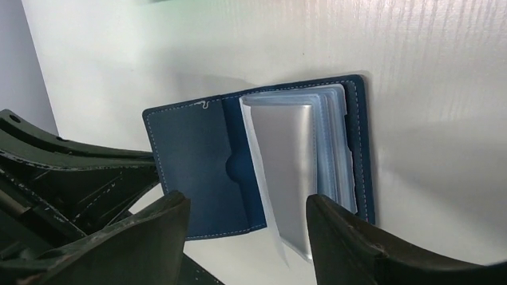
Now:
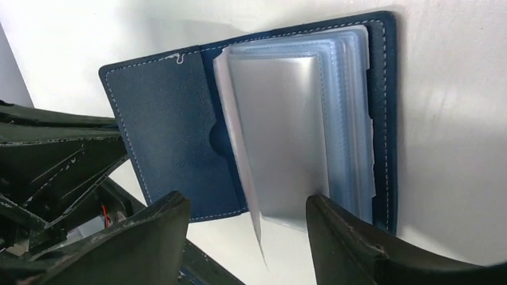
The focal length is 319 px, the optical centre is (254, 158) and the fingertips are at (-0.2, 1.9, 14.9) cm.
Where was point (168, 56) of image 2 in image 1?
[196, 102]
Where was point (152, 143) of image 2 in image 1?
[179, 171]
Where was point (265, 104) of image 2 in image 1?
[271, 140]
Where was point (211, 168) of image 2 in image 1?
[226, 191]
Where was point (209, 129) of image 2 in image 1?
[225, 160]
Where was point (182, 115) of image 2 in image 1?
[206, 148]
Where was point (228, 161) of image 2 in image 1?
[240, 186]
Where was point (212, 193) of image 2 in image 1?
[229, 212]
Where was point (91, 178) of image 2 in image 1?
[126, 200]
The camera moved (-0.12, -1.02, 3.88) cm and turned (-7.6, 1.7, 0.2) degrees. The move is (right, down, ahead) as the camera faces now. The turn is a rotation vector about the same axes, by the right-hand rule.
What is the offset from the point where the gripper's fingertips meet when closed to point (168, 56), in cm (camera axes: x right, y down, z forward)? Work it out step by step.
In image 1: (196, 102)
Lens distortion: small
Without the rotation = (196, 102) rotated by (7.6, -1.7, -0.2) degrees = (184, 57)
Parallax in x = 184 - 168 = 16 px
Pixels from centre = 184 - 254 = -70 px
Depth = (focal length · move right - pixels from centre · move ahead) / parallax = (319 · (-0.12) - (-70) · 3.88) / 16 = (-38.28 - (-271.6)) / 16 = 233.32 / 16 = 14.6 cm
Right of the camera = (x - centre x) · depth / focal length = (168 - 254) · 14.6 / 319 = -3.9 cm
Down from the camera = (y - centre y) · depth / focal length = (56 - 158) · 14.6 / 319 = -4.7 cm
Offset = (right, down, depth) - fingertips = (-3.9, -4.7, 14.6) - (-0.2, 1.9, 14.9) = (-3.7, -6.6, -0.3) cm
Is that point where the fingertips would close? no
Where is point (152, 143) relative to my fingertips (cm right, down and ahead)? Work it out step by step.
In image 1: (179, 171)
Lens distortion: small
Without the rotation = (179, 171) rotated by (7.6, -1.7, -0.2) degrees = (169, 129)
Parallax in x = 169 - 152 = 17 px
Pixels from centre = 169 - 254 = -85 px
Depth = (focal length · move right - pixels from centre · move ahead) / parallax = (319 · (-0.12) - (-85) · 3.88) / 17 = (-38.28 - (-329.8)) / 17 = 291.52 / 17 = 17.1 cm
Right of the camera = (x - centre x) · depth / focal length = (152 - 254) · 17.1 / 319 = -5.5 cm
Down from the camera = (y - centre y) · depth / focal length = (143 - 158) · 17.1 / 319 = -0.8 cm
Offset = (right, down, depth) - fingertips = (-5.5, -0.8, 17.1) - (-0.2, 1.9, 14.9) = (-5.3, -2.7, 2.2) cm
Is that point where the fingertips would close? no
